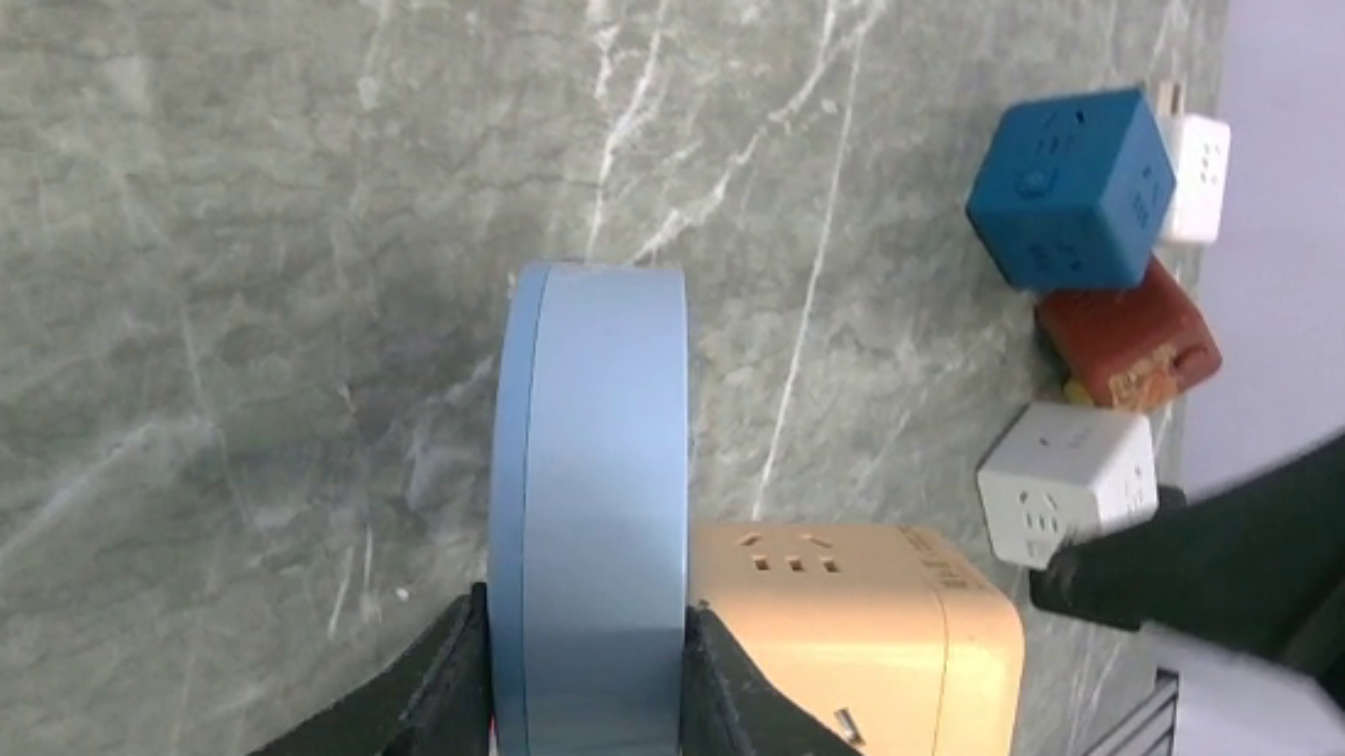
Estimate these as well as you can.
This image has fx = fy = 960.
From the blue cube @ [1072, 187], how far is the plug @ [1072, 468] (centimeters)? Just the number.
12.5
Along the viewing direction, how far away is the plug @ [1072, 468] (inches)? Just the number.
17.1
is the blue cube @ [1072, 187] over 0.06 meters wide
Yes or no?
yes
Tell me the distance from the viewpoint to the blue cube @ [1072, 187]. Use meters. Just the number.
0.385
